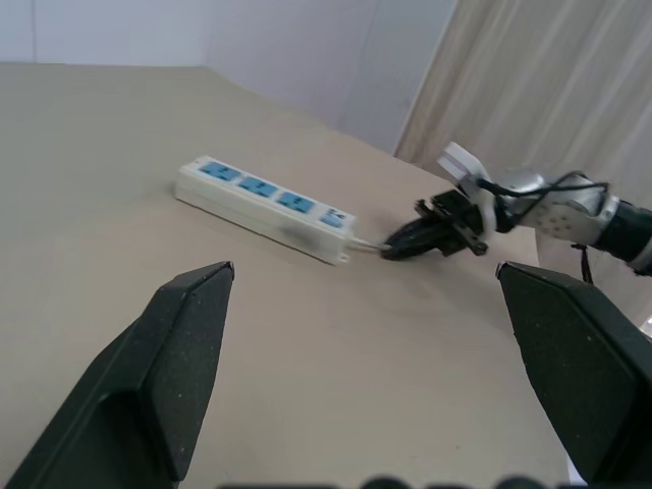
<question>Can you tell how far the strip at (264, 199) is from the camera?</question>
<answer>38.5 centimeters</answer>
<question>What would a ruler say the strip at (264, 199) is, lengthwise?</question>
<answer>17.9 centimeters</answer>
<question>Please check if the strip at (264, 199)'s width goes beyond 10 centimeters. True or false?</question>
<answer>false</answer>
